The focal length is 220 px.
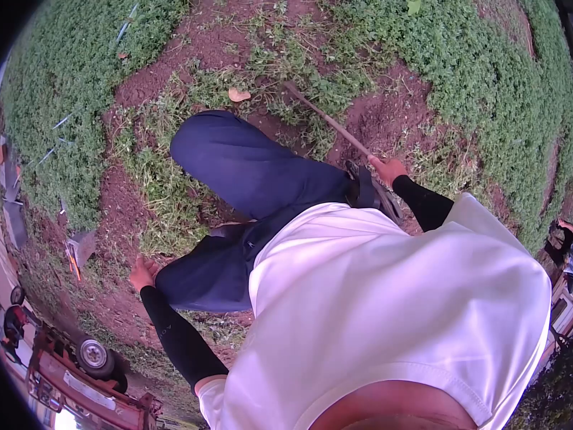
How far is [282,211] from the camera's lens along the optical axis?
0.413m

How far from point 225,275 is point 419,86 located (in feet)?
3.328

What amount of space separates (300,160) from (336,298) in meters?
0.285

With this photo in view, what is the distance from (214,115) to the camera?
1.178 ft

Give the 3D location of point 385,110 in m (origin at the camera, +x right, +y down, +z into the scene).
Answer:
(0.381, -0.414, 0.728)

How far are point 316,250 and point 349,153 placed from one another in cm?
60.8

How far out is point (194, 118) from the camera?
1.167 ft

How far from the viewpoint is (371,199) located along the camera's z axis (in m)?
0.378

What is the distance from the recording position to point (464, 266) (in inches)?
5.37

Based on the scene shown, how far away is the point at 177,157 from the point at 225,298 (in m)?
0.338

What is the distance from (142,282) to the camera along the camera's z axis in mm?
456

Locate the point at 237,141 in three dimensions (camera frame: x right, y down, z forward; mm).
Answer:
(-84, -122, 348)

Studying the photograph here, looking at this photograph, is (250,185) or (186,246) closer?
(250,185)

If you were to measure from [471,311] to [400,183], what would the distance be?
1.436 ft

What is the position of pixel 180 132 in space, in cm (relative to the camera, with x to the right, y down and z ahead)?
(-20.2, -15.3, 35.9)

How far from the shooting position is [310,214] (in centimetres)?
38.9

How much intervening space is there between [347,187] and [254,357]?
373 millimetres

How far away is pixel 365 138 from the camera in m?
0.749

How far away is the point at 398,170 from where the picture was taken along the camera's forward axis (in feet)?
1.742
